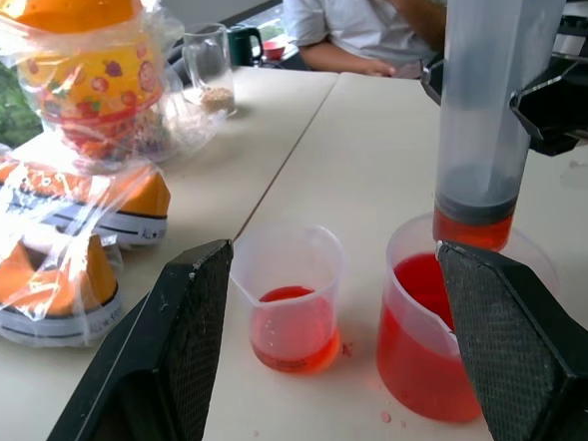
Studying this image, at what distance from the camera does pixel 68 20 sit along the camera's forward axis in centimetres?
38.2

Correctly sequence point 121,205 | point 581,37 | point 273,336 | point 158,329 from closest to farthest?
1. point 158,329
2. point 581,37
3. point 273,336
4. point 121,205

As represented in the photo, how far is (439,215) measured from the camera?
187 mm

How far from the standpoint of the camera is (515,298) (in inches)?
2.70

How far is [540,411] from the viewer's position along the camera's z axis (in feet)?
0.198

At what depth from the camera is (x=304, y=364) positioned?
0.276 m

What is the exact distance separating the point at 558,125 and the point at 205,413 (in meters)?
0.148

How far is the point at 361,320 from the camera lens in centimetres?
31.2

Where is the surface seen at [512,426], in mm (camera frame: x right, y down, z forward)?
(38, 36, 67)

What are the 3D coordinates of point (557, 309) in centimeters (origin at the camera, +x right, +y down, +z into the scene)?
(4.5, 1.5, 6.6)

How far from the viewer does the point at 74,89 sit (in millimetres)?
410

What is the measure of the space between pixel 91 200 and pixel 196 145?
0.207 m

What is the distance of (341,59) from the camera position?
1042 mm

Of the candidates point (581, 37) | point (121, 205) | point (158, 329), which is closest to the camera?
point (158, 329)

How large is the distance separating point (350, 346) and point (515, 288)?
9.45 inches

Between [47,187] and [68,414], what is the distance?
0.362m

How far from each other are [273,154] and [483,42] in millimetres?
397

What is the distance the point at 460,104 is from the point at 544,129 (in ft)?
0.101

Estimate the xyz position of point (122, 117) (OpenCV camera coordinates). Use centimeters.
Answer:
(-19.4, -11.7, 44.5)

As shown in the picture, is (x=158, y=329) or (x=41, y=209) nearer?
(x=158, y=329)

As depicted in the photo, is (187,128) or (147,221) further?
(187,128)

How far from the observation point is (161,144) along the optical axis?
19.57 inches
